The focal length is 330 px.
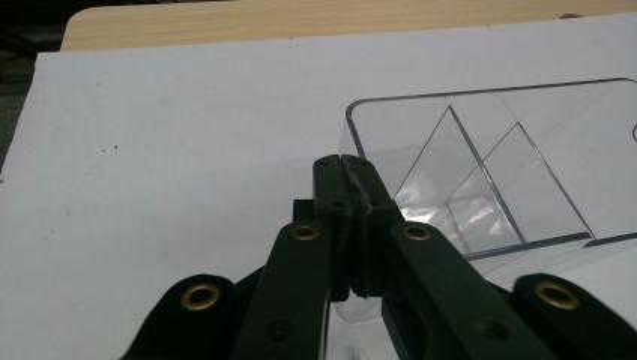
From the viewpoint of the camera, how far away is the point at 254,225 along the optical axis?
0.199m

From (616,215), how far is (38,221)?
1.212ft

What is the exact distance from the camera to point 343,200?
0.288 feet

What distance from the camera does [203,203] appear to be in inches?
8.03

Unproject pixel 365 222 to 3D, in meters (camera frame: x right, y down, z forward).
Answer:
(0.012, 0.011, 0.083)

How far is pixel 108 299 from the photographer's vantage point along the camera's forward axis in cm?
17.1

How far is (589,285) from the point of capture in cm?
19.6

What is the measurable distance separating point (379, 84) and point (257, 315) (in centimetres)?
25.0

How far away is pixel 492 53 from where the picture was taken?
0.304 m

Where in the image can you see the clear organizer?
(498, 150)

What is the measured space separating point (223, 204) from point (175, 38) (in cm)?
19.9

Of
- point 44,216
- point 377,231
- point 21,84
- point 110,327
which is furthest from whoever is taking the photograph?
point 21,84

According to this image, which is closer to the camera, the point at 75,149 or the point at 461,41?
the point at 75,149

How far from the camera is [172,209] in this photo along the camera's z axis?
20.0 cm

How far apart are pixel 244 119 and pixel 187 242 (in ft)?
0.325

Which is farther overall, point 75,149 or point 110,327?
point 75,149

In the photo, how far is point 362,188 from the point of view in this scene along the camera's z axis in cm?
9.1

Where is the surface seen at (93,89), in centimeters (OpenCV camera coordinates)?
(-17.0, -6.9, 24.4)
